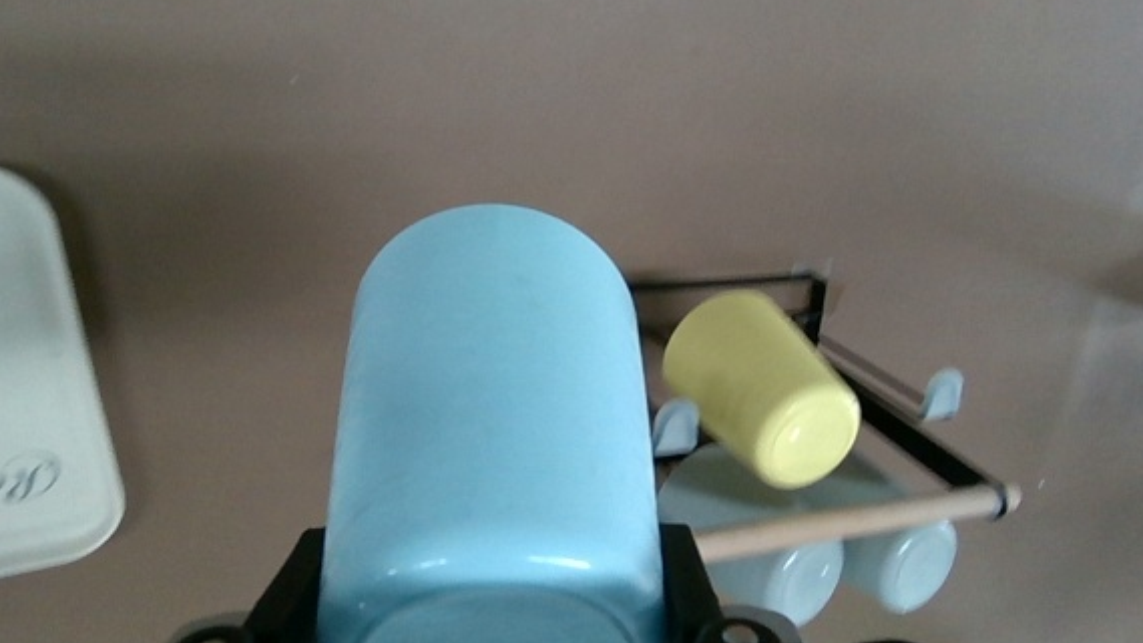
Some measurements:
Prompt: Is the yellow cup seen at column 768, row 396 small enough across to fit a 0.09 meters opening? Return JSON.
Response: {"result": true}

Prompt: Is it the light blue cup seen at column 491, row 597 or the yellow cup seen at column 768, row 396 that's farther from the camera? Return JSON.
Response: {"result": "yellow cup"}

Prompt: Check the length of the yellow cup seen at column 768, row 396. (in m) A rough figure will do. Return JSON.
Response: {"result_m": 0.10}

